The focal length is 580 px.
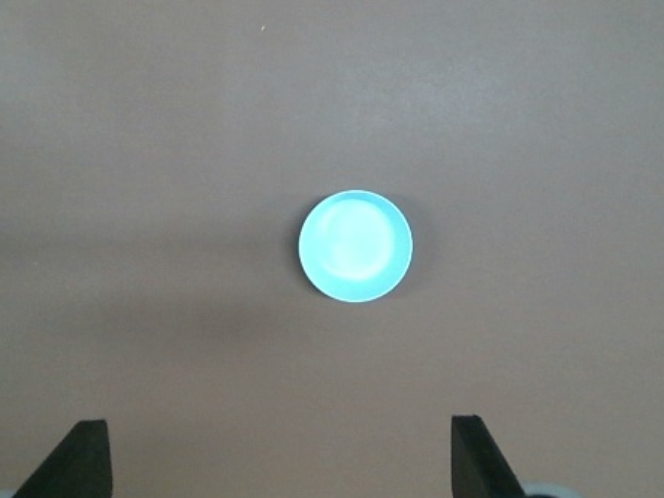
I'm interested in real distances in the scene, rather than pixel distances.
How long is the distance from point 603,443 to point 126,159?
652 millimetres

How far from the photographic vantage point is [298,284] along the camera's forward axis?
66.9cm

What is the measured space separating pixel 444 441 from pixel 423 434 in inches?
1.06

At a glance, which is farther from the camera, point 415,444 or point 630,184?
point 415,444

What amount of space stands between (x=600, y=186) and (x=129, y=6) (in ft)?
1.84

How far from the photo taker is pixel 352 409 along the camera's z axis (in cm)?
69.7

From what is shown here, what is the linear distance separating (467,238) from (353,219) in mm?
132

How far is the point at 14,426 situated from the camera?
69.4cm

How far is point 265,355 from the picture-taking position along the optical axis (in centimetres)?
68.3

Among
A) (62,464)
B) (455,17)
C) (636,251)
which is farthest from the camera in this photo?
(636,251)

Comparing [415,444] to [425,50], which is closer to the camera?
[425,50]

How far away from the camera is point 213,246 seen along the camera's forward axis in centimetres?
65.9

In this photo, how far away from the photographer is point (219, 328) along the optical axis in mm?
676

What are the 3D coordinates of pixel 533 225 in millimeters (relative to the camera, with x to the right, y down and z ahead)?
(228, -28, 661)

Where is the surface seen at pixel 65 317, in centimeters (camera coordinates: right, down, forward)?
(-31.1, 8.0, 67.1)

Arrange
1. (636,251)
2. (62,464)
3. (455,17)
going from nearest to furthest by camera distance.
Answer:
(62,464), (455,17), (636,251)

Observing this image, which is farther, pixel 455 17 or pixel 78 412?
pixel 78 412

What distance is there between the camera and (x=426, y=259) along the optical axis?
0.67 m

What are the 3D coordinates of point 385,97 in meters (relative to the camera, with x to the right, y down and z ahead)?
(0.058, -0.167, 0.632)

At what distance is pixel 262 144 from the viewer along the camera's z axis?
0.64 meters

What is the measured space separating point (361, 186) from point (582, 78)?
27.1 cm

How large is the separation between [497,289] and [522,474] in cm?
23.3

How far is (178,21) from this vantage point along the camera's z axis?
61.3 centimetres
